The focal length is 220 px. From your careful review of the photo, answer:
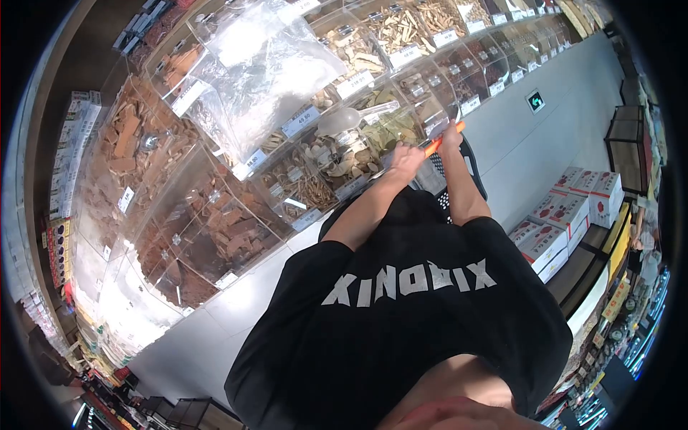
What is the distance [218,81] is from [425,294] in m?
0.59

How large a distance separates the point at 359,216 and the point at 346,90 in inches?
13.24

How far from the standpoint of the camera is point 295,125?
0.51 metres

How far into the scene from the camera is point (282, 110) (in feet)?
1.55

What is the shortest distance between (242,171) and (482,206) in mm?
564

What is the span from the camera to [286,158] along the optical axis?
26.33 inches

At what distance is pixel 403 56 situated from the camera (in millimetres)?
460

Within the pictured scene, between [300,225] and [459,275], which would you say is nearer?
[459,275]

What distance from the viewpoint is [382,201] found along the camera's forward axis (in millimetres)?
444

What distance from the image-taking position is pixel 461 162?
1.517ft

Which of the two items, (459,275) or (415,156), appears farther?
(415,156)

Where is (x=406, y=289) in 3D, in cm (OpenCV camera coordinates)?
(8.0, 9.1, 25.0)

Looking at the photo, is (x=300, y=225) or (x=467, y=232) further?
(x=300, y=225)

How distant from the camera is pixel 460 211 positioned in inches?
15.87

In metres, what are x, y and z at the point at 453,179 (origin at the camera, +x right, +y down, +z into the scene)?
(0.260, -0.082, 0.455)

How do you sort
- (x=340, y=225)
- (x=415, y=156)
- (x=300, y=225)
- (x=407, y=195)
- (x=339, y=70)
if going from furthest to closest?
(x=300, y=225) → (x=407, y=195) → (x=415, y=156) → (x=339, y=70) → (x=340, y=225)

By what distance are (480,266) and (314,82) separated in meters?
0.51

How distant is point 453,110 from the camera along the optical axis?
0.69 m

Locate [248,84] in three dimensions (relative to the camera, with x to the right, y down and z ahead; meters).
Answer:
(-0.212, -0.302, 0.415)

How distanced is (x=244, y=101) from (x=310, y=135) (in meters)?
0.23

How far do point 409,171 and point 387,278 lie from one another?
0.33m

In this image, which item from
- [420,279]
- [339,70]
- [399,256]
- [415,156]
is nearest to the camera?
[420,279]

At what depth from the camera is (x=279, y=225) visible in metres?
0.75
